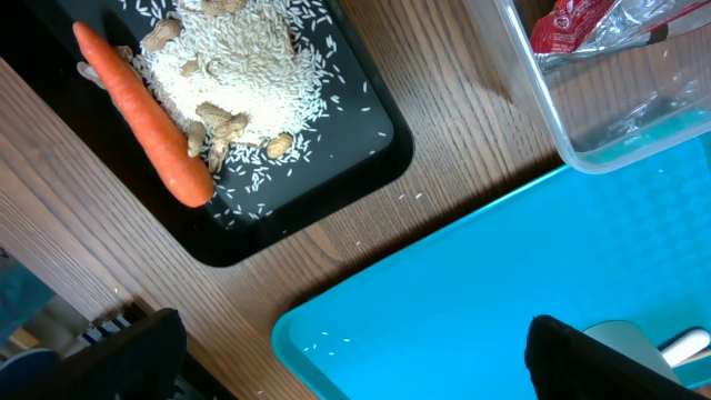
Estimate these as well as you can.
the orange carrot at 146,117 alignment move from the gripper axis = Left: 14.3 centimeters, up: 1.6 centimeters.
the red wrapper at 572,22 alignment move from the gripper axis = Right: 11.9 centimeters, up: 7.4 centimeters.
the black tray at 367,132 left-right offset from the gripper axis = Right: 0.8 centimeters.
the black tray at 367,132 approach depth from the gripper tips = 19.3 centimeters.
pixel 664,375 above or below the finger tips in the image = Below.
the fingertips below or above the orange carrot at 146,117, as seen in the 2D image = Below.
